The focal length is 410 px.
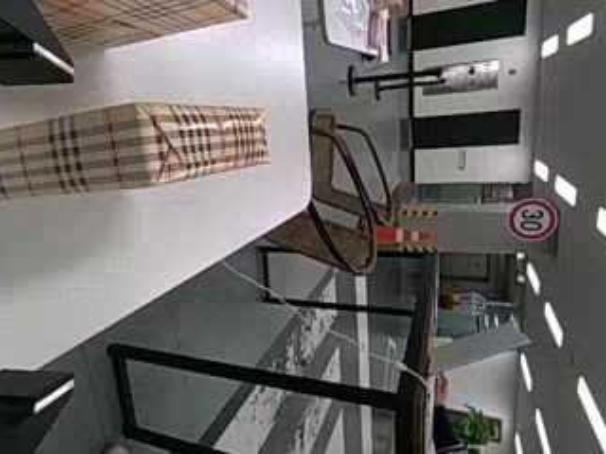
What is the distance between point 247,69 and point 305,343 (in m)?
2.870

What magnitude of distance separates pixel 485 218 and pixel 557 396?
10.040 feet

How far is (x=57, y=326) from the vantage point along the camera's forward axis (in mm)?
225

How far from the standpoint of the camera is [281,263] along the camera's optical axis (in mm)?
2656

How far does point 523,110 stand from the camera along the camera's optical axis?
29.732 feet

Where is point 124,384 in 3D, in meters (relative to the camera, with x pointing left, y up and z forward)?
(0.571, -0.504, 1.264)

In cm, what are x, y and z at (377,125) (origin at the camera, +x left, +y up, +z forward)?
(-110.0, 151.8, 624.4)

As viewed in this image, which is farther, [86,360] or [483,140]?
[483,140]

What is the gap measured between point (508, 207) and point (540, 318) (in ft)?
7.381

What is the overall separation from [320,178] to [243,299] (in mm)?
772

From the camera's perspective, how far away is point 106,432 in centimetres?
124.5

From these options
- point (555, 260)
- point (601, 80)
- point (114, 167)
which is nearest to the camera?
point (114, 167)

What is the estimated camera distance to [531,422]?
27.875 ft

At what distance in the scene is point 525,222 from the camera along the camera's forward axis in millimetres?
4458

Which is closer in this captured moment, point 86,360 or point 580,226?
point 86,360

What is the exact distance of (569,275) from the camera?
6447 millimetres

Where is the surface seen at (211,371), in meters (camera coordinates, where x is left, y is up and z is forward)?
(0.264, -0.414, 1.158)

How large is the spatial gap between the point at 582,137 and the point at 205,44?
22.888ft

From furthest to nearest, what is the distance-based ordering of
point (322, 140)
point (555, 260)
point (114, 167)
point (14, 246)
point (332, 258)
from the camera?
point (555, 260)
point (322, 140)
point (332, 258)
point (14, 246)
point (114, 167)

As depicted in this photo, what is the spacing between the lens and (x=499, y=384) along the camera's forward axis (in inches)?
377.22

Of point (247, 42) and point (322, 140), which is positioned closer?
point (247, 42)

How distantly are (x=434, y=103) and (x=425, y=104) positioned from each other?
20.5 centimetres

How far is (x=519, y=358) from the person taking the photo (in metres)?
9.277
